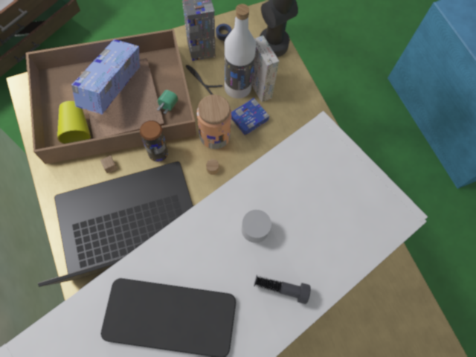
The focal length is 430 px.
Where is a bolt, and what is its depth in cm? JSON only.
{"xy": [285, 288], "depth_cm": 53.1}
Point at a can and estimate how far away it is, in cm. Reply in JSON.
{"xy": [154, 140], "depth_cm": 102.2}
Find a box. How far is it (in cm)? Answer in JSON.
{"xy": [106, 76], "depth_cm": 106.4}
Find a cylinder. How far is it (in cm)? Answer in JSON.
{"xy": [212, 166], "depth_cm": 110.7}
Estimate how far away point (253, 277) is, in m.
0.55
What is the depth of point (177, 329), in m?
0.52
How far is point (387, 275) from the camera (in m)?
1.05
